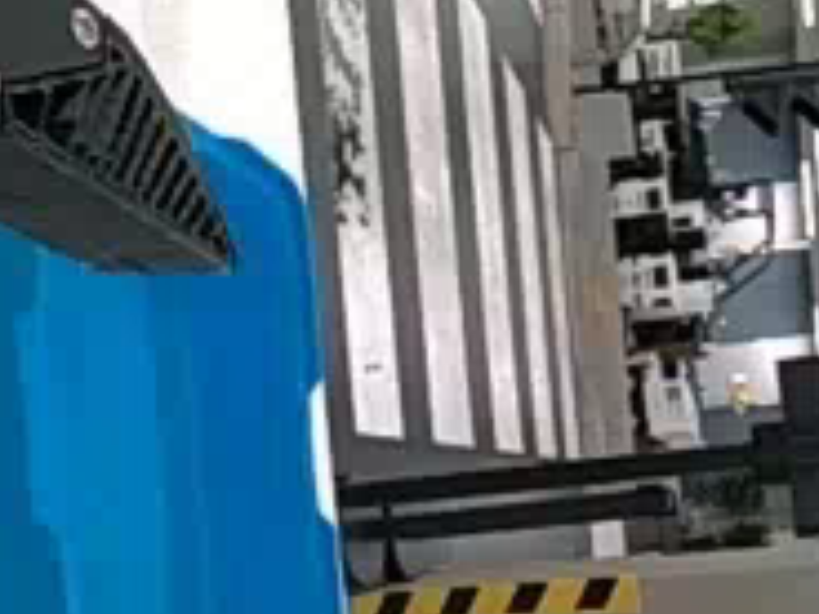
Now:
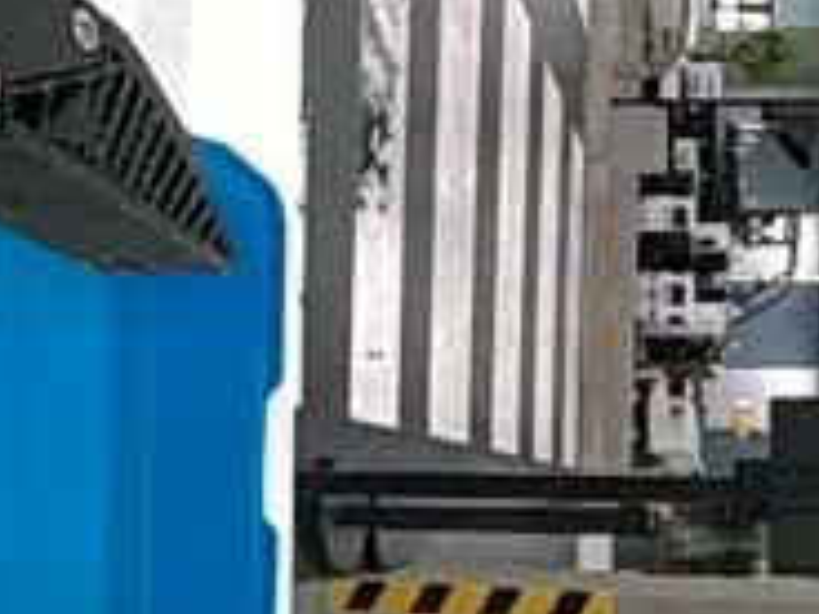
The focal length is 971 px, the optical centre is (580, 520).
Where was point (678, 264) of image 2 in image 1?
[657, 246]
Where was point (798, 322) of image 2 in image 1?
[783, 291]
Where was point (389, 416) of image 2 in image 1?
[394, 427]
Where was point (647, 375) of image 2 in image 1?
[640, 361]
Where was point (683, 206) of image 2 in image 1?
[655, 188]
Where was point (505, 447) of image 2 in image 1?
[510, 446]
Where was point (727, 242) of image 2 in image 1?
[703, 219]
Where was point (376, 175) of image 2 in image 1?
[353, 189]
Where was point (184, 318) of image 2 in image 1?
[217, 322]
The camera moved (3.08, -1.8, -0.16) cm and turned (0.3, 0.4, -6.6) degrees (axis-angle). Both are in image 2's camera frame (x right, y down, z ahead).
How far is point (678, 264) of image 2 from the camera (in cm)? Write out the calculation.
Same point in image 1: (657, 246)
Lens distortion: small
Without the rotation = (657, 246) rotated by (-0.3, -0.4, 6.6) degrees = (681, 262)
Disparity in x = 681 - 678 = 3 px, too small to triangulate
Depth by eye ~ 974.0 cm
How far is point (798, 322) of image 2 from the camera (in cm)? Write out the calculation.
Same point in image 1: (783, 291)
Lens distortion: small
Without the rotation = (783, 291) rotated by (-0.3, -0.4, 6.6) degrees = (800, 321)
Disparity in x = 800 - 798 = 2 px, too small to triangulate
Depth by eye ~ 1051.7 cm
